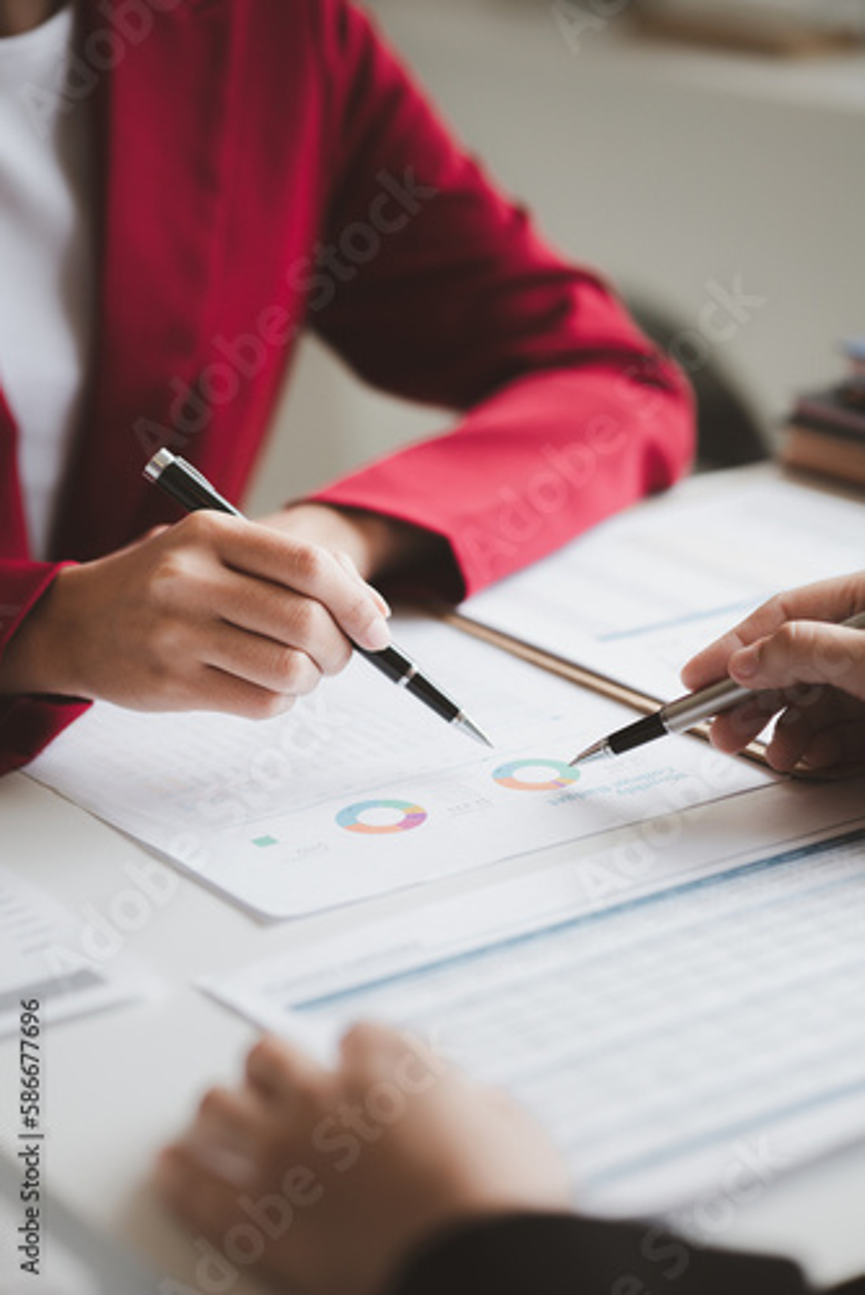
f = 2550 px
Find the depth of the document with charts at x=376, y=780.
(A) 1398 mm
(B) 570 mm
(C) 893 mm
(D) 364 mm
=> C
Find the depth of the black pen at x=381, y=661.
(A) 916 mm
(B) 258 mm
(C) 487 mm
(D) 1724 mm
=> A
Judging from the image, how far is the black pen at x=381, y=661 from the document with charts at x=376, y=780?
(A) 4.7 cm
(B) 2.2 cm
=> A
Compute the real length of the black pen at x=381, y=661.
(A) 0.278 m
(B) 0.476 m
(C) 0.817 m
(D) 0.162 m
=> D
